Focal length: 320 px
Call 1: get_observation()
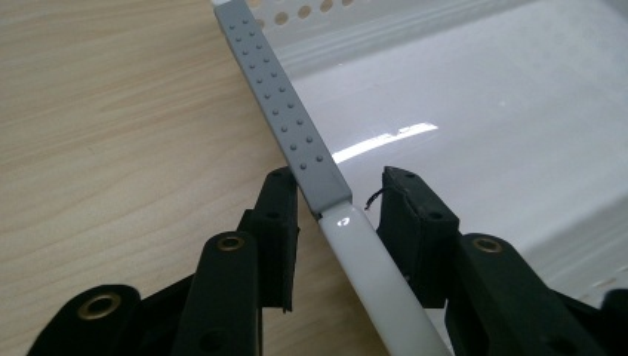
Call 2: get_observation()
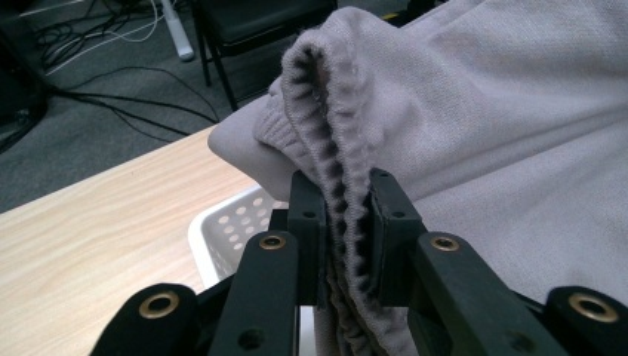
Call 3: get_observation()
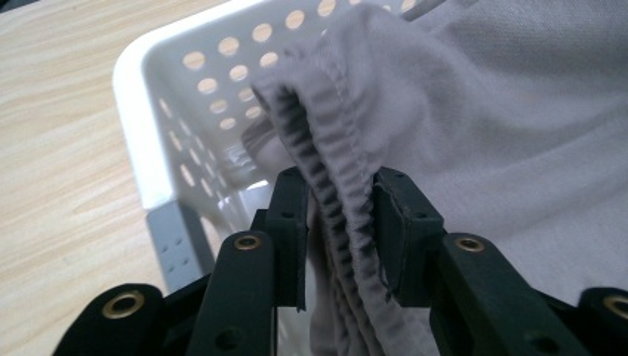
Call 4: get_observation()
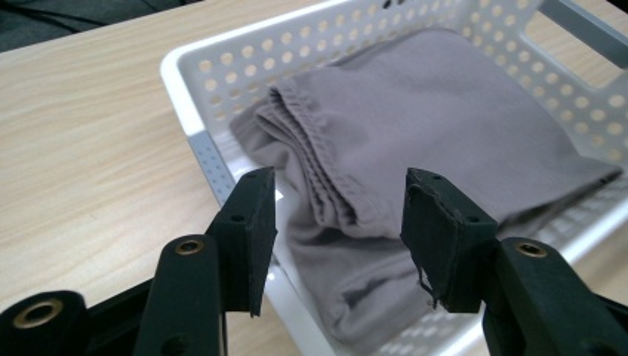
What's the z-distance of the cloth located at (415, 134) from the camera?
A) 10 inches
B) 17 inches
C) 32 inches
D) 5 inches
A) 10 inches
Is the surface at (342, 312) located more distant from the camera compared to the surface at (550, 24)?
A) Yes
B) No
B) No
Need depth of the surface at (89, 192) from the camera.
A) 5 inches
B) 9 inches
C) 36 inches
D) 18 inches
B) 9 inches
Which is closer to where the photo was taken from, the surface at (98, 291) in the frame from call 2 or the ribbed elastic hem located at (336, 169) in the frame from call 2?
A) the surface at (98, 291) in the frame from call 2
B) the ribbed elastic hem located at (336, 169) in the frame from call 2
B) the ribbed elastic hem located at (336, 169) in the frame from call 2
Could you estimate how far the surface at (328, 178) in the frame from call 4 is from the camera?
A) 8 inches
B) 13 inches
A) 8 inches
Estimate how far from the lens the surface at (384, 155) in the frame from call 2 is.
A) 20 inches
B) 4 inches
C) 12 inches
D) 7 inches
B) 4 inches
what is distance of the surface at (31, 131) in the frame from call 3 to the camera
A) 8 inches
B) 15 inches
A) 8 inches
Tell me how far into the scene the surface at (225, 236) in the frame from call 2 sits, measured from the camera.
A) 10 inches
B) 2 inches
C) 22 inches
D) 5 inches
A) 10 inches
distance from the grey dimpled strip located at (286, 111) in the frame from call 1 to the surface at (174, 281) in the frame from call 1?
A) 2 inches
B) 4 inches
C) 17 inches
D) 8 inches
B) 4 inches
